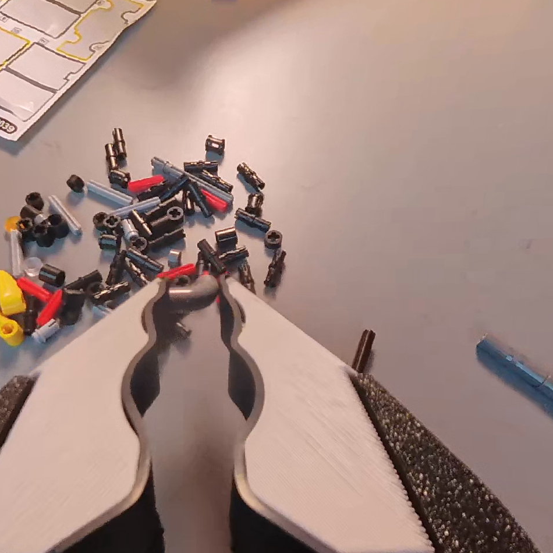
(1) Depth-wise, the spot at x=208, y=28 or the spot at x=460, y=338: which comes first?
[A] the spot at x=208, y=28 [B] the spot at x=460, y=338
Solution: B
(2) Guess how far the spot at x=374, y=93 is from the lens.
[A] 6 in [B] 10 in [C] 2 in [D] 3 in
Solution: B
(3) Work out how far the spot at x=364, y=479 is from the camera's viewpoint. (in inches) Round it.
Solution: 3 in.
